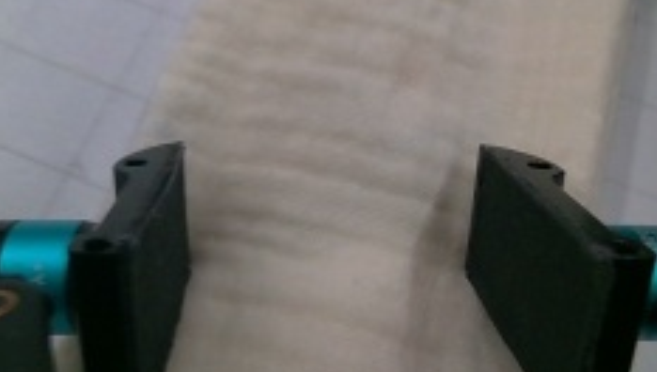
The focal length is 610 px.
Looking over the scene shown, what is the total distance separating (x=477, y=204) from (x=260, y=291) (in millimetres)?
35

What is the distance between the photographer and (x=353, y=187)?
0.319ft

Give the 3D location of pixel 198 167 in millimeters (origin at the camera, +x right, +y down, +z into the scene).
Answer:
(-21, -3, 97)

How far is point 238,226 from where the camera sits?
0.095 metres

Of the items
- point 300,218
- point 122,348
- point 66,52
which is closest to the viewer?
point 122,348

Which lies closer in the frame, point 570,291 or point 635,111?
point 570,291

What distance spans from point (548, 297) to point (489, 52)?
0.050 m

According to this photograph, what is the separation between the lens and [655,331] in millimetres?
74

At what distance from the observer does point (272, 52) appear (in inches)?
4.04

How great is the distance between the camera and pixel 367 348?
9.0 cm

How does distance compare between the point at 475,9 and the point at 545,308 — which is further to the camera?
the point at 475,9

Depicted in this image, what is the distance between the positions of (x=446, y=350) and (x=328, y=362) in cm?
1.8

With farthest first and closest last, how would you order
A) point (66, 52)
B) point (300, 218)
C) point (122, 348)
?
1. point (66, 52)
2. point (300, 218)
3. point (122, 348)

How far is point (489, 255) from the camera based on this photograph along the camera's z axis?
9.0 cm

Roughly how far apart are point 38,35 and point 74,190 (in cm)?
3.5

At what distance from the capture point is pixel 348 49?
0.340 feet

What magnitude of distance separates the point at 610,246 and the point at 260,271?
0.048m

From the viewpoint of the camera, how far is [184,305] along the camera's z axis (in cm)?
9.1

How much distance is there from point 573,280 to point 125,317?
5.0 cm

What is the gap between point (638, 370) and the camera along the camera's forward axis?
114 millimetres

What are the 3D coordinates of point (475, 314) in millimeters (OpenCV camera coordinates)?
(22, 19, 95)

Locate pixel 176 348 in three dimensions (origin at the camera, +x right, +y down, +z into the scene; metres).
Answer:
(-0.023, 0.024, 0.089)

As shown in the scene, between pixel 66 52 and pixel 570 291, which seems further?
pixel 66 52
